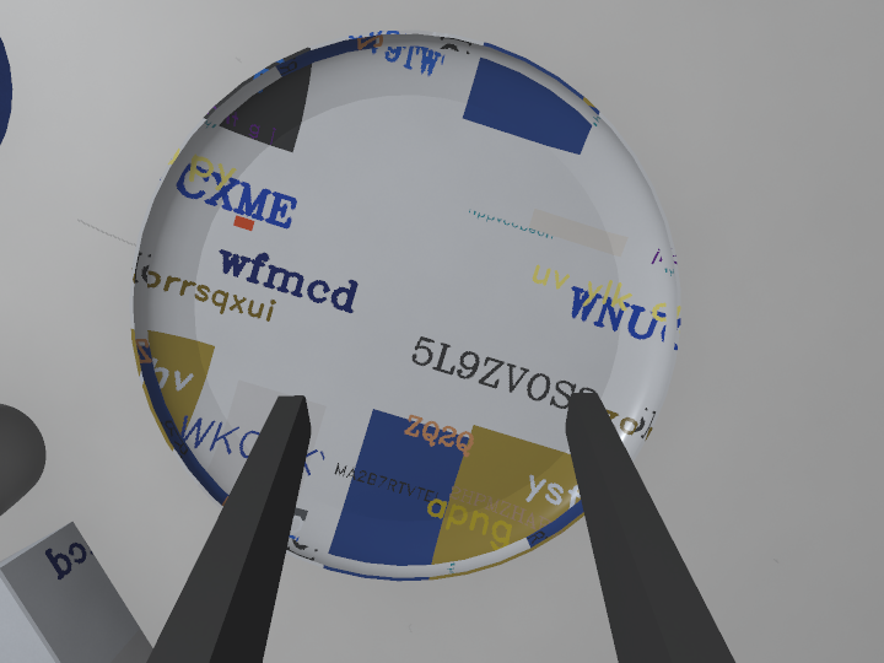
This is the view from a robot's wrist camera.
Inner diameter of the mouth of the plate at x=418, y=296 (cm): 20.1
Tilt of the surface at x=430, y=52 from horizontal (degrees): 42
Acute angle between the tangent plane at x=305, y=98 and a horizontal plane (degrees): 23
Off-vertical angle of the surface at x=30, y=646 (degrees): 90
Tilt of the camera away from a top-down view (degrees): 4
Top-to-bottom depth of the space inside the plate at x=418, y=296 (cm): 1.3
